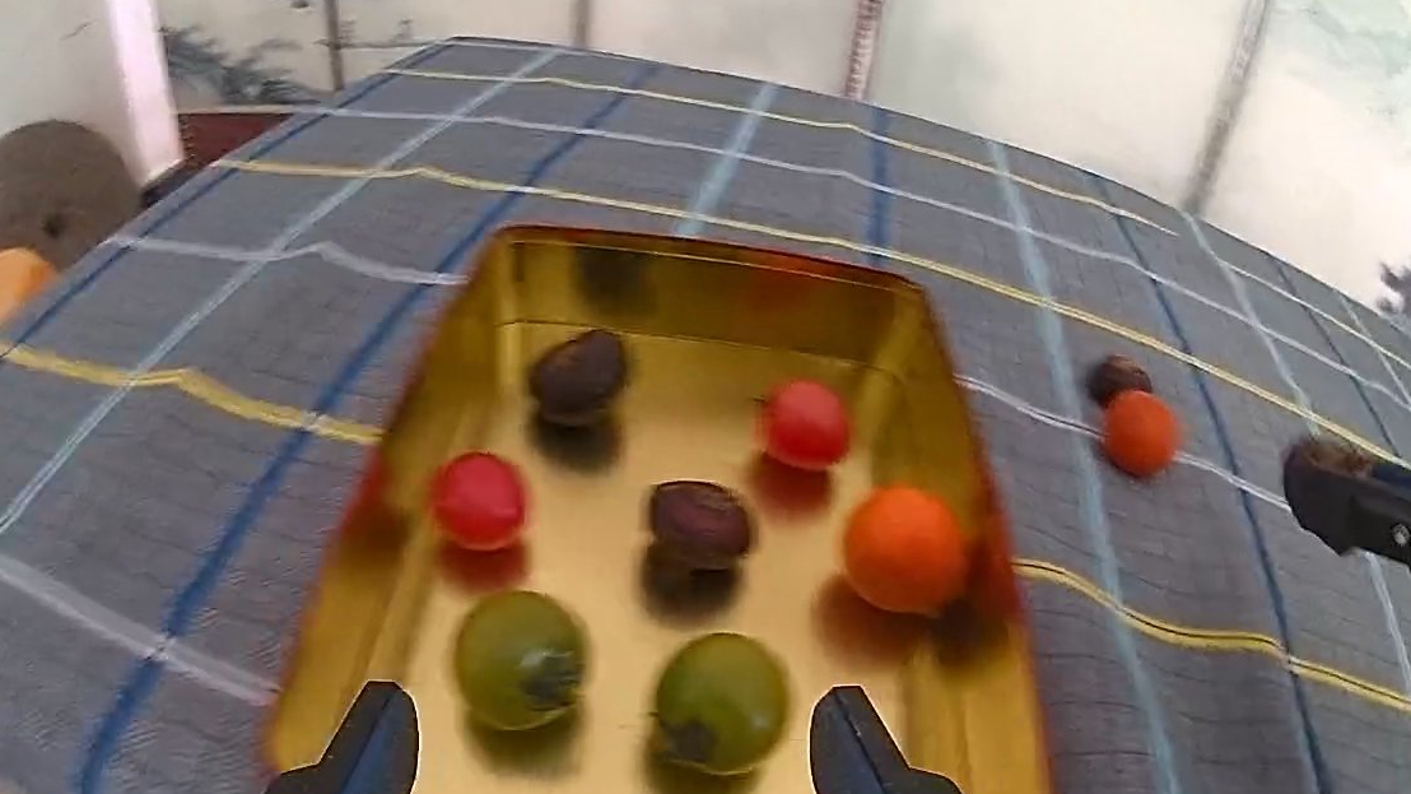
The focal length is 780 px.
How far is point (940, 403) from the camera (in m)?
0.260
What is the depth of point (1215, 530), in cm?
27.2
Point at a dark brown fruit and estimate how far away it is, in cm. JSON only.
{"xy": [574, 385], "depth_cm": 27.4}
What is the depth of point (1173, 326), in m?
0.394
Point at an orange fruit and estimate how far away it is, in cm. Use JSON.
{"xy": [907, 552], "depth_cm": 21.6}
